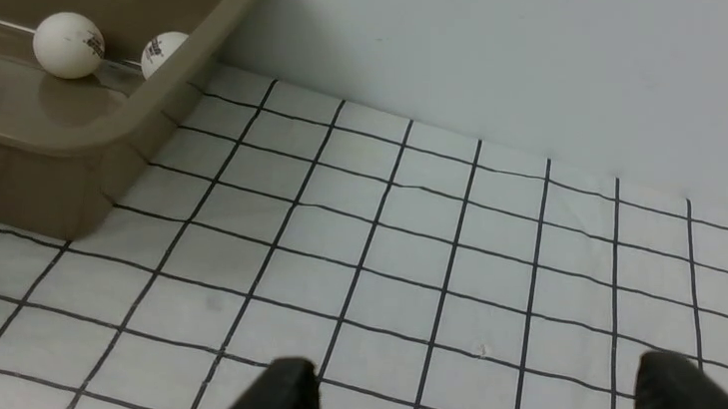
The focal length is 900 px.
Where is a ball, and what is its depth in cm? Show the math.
Position in the image: (68, 47)
Endpoints: (68, 12), (68, 78)
Size in pixels = 78 - 12 = 66 px
Physical size ≈ 3.9 cm
Distance = focal length × physical size / size in pixels = 900 × 3.9 / 66 = 53.2 cm
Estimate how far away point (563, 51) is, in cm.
55.8
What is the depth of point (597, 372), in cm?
46.7
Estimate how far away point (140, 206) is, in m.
0.490
